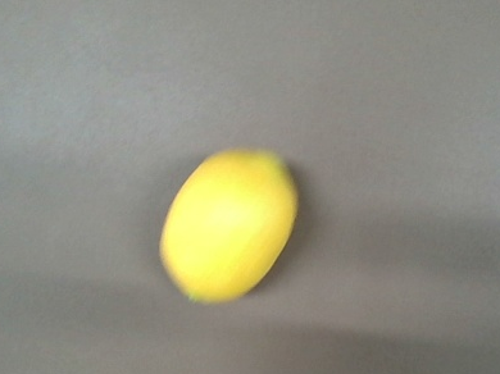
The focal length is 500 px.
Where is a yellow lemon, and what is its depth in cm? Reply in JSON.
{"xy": [232, 215], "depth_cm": 23.5}
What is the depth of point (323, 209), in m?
0.295
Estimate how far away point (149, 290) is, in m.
0.307
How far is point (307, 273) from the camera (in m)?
0.300
